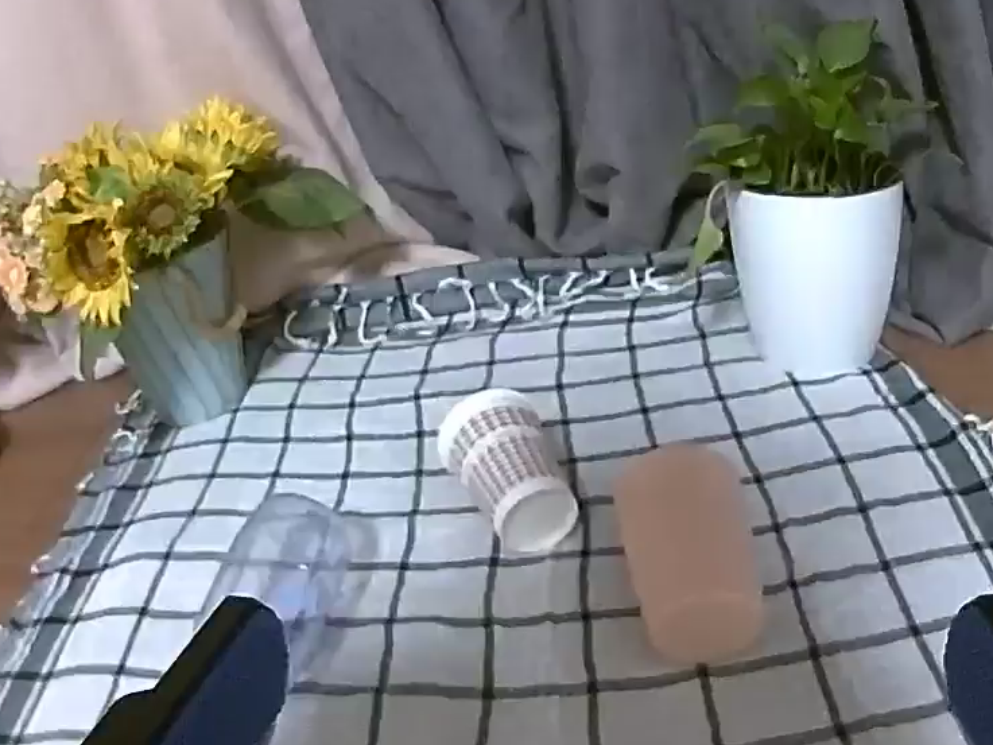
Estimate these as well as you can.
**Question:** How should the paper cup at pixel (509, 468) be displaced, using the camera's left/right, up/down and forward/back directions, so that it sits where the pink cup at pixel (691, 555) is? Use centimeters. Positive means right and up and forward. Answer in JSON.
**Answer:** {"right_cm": 10.2, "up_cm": -3.4, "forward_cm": -8.6}

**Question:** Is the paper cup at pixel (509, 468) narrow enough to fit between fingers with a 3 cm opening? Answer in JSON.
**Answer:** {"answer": false}

